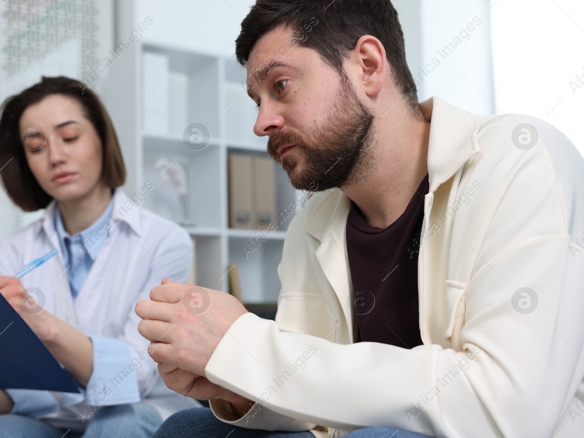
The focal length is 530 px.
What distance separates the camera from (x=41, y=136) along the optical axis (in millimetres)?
1564

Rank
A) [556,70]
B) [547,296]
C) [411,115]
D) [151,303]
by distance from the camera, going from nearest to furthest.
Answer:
[547,296] → [151,303] → [411,115] → [556,70]

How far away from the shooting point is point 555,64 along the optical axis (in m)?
2.18

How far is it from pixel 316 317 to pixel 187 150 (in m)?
1.87

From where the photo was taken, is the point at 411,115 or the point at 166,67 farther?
the point at 166,67

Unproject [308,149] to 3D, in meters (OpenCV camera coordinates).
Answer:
(0.03, -0.12, 0.94)

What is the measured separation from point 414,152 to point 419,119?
80mm

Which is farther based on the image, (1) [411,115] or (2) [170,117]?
(2) [170,117]

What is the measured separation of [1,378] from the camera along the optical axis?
1099mm

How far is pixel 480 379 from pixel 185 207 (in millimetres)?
2207

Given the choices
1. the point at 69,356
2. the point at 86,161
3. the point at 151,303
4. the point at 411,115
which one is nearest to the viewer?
the point at 151,303

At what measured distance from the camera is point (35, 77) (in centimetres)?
257

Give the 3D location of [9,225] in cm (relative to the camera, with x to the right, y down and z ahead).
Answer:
(-133, 3, 247)

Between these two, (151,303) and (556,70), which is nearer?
(151,303)

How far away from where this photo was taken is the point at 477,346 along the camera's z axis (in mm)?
627

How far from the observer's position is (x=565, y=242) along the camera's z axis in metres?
0.64

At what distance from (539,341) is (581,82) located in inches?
70.6

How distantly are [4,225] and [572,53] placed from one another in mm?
2558

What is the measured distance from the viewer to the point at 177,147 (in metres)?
2.68

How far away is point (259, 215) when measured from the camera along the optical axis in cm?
276

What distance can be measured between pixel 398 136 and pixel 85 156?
97 centimetres

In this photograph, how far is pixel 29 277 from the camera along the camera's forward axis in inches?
57.4

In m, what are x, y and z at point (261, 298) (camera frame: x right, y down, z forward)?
(-0.18, 0.46, 3.07)
